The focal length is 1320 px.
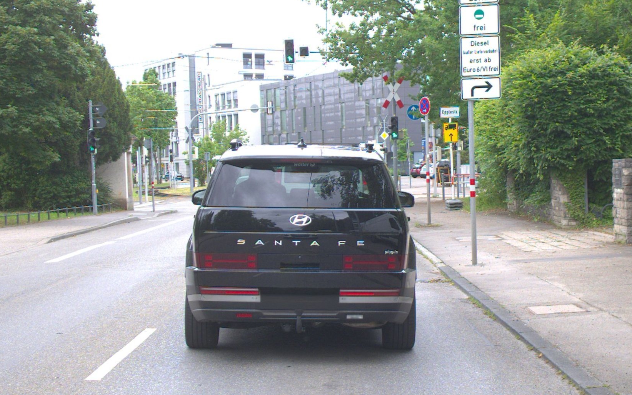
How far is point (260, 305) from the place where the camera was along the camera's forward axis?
9.74 m

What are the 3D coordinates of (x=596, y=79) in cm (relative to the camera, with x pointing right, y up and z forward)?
(579, 243, 2724)

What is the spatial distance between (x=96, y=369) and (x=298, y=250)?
1756 mm

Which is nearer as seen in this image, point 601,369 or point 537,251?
point 601,369

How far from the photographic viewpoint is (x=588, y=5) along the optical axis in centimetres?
3813

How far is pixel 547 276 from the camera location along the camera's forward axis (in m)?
17.3

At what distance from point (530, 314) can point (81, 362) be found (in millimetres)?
5110

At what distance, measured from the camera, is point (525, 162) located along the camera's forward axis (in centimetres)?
3056

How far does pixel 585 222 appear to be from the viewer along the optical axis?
1098 inches

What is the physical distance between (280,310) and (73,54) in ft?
106

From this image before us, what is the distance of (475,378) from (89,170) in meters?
45.7

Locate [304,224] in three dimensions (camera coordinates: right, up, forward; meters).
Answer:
(-0.08, -0.20, 9.63)

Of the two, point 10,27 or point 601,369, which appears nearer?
point 601,369

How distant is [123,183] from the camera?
57692 mm

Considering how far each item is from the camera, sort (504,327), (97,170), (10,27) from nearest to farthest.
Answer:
(504,327)
(10,27)
(97,170)

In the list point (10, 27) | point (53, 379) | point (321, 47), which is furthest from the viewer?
point (321, 47)

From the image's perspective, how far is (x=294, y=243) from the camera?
383 inches

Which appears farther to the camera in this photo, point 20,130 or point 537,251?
point 20,130

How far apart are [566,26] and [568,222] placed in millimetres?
7593

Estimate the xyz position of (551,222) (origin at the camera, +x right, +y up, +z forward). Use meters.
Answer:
(5.32, -0.57, 29.80)

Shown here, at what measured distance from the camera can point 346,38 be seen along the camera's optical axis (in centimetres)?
4501

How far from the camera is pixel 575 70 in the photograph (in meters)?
27.5

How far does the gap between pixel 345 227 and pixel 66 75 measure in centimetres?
3407
